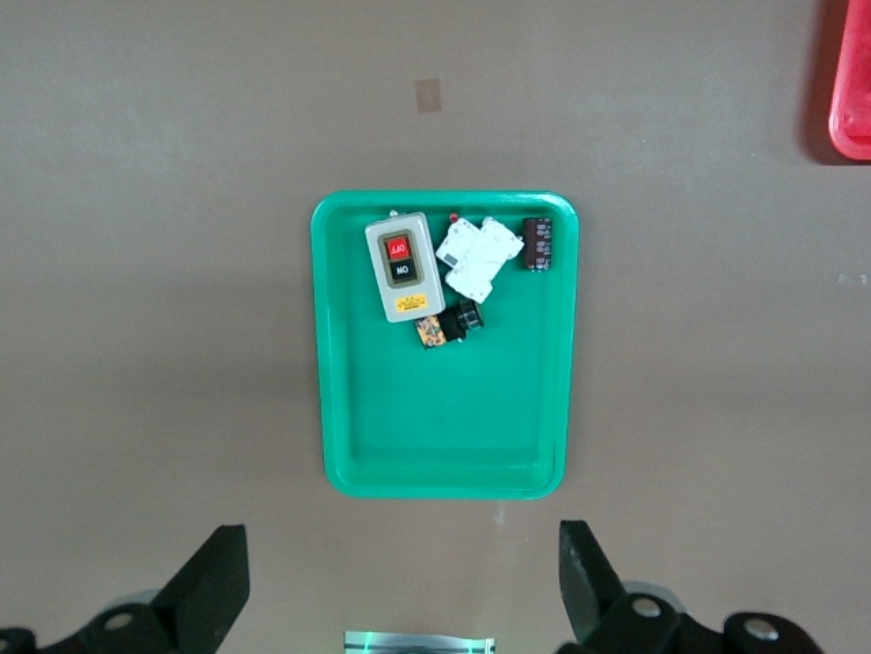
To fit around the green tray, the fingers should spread 262mm.
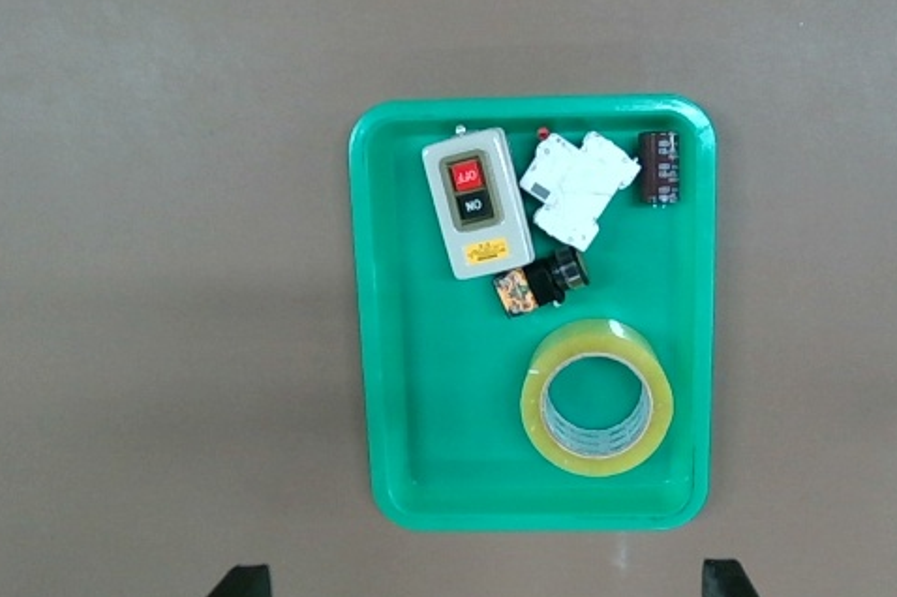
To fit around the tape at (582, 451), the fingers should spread 109mm.
